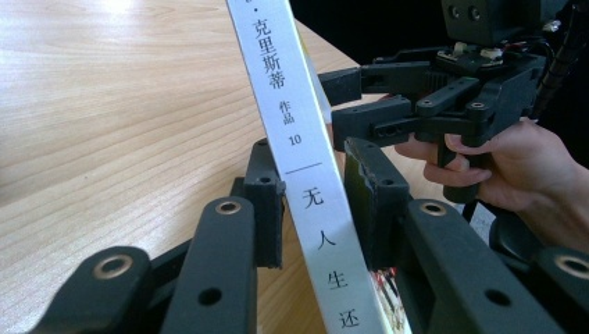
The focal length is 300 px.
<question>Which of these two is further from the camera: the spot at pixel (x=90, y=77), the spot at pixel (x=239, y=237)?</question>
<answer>the spot at pixel (x=90, y=77)</answer>
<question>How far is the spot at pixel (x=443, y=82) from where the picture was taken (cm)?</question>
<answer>19.0 centimeters</answer>
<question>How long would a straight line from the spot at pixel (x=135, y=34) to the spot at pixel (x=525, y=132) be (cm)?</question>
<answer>32.9 centimeters</answer>
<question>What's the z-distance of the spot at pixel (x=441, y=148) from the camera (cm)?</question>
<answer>19.7 centimeters</answer>
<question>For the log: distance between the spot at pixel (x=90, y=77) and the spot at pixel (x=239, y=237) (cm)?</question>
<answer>22.7 centimeters</answer>
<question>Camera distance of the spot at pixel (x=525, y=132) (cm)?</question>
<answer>18.6 centimeters</answer>
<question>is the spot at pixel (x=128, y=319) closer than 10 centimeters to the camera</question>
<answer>yes</answer>
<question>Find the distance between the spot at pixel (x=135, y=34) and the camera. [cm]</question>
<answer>28.5 centimeters</answer>
